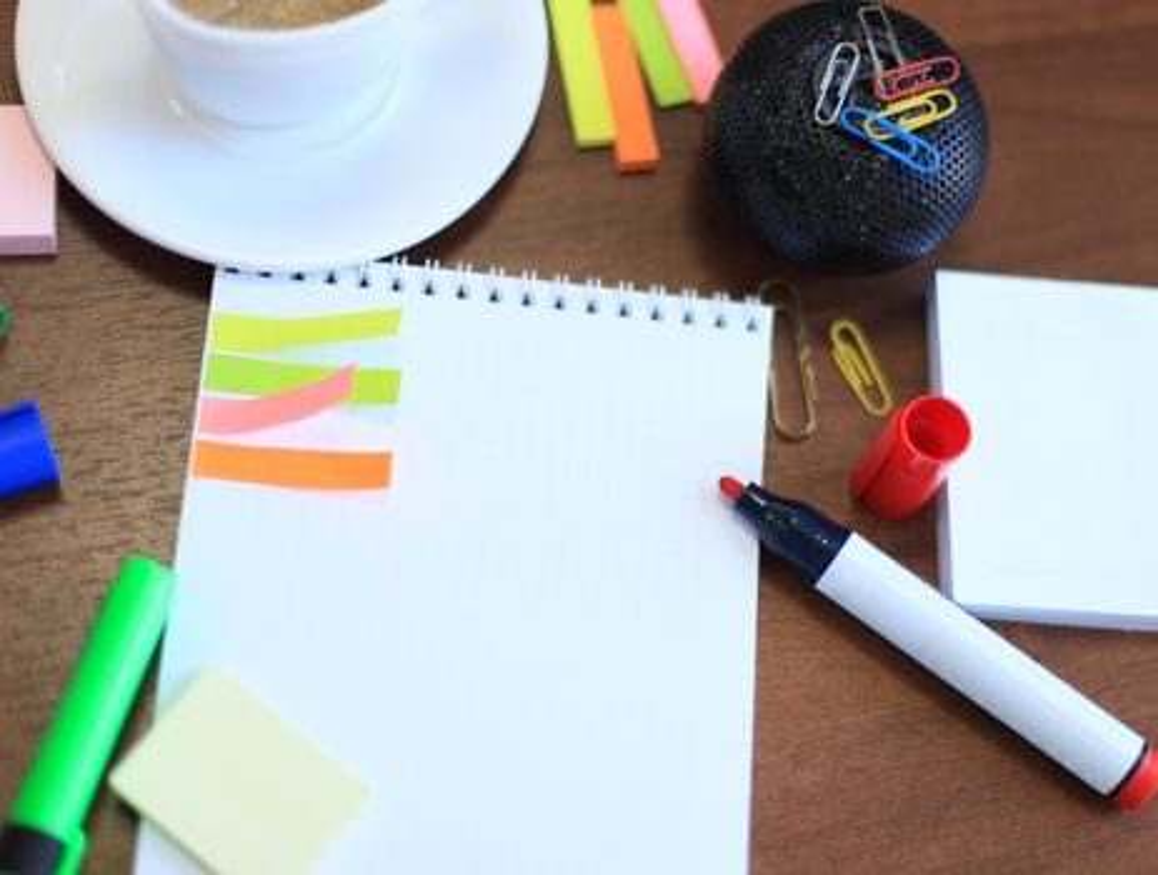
**Q: distance between the paper clip seen at column 804, row 356 and the red marker cap seen at column 911, row 456?
A) 1.3 cm B) 0.7 cm C) 5.0 cm D) 2.6 cm**
C

**Work out how far the paper clip seen at column 804, row 356 is from the camera's viewpoint.
A) 94.1 cm B) 53.3 cm C) 166.1 cm D) 293.4 cm**
B

**I want to know how far the metal spiral binding seen at column 538, row 291 is from the camera.
A) 99.1 cm B) 52.8 cm**
B

**So is the red marker cap seen at column 911, row 456 further from the camera than 100 cm, would you say?
A) No B) Yes**
A

**So how far away from us is the red paper clip seen at column 916, row 78 in this picture?
A) 51.4 cm B) 149.5 cm C) 87.7 cm**
A

**I want to know how far the orange sticky flag seen at column 291, row 466 is from the camera.
A) 520.7 cm B) 50.0 cm C) 109.2 cm D) 238.5 cm**
B

